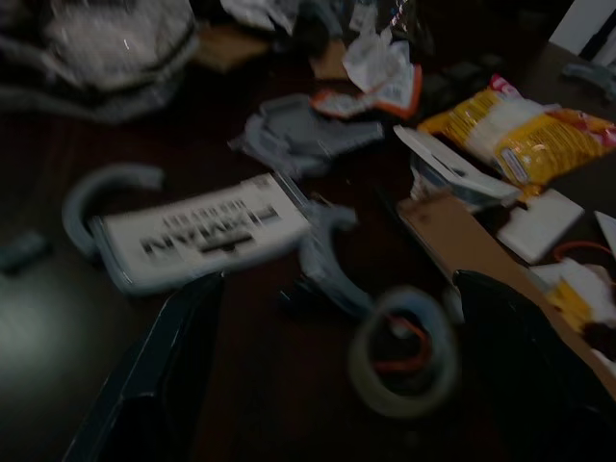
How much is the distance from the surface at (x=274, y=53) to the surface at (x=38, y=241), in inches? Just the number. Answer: 10.6
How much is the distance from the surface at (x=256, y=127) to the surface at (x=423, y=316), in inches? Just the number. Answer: 6.4
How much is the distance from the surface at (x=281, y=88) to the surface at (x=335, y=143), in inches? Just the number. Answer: 4.2
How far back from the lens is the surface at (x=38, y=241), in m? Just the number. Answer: 0.181
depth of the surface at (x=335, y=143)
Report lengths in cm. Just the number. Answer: 25.8
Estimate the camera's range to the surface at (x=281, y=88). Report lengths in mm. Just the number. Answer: 332
